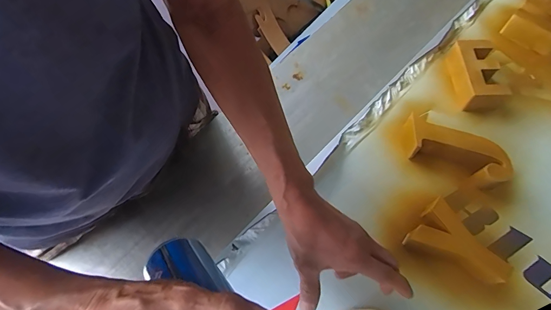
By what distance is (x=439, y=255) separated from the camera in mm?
450

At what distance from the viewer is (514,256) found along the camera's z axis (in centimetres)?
45.4

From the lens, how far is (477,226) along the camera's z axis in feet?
1.539

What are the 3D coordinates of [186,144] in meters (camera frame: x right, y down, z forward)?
(-0.145, -0.016, 0.557)

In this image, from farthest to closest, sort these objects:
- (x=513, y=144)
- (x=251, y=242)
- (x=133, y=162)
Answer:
(x=513, y=144), (x=251, y=242), (x=133, y=162)

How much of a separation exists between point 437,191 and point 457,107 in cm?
14.1

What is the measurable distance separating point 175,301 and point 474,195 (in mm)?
426

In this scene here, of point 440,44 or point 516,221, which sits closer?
point 516,221

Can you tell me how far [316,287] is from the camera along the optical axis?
0.384 metres

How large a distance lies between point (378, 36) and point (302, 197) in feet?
1.418

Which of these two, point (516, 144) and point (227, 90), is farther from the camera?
point (516, 144)

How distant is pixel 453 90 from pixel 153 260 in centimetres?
50.1

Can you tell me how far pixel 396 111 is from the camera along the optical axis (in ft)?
1.786

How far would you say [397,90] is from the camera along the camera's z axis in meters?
0.565

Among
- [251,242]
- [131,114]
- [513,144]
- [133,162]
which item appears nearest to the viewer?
[131,114]

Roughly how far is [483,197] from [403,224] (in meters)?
0.126

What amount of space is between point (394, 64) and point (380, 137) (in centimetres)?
16.1

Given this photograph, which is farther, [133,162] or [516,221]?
[516,221]

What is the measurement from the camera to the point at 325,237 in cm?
35.6

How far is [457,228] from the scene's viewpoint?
1.381ft

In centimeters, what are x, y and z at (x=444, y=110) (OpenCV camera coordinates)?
(26.1, -6.9, 52.9)

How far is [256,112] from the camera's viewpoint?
0.365m

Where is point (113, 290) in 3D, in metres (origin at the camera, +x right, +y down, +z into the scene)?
(-0.123, 0.103, 0.261)
